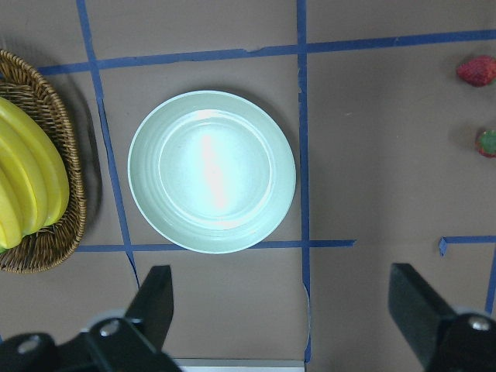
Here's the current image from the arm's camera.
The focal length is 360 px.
Question: Left/right offset of the mint-green plate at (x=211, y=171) with respect to the end effector?
Answer: 70 mm left

Question: Compute the distance along the gripper's forward axis from the finger tips to the mint-green plate.
Answer: 282 mm

